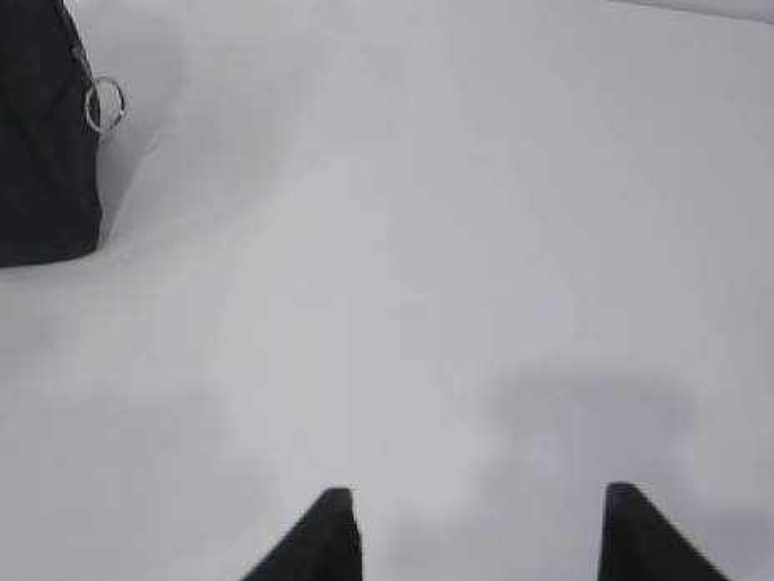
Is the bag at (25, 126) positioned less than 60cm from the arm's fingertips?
Yep.
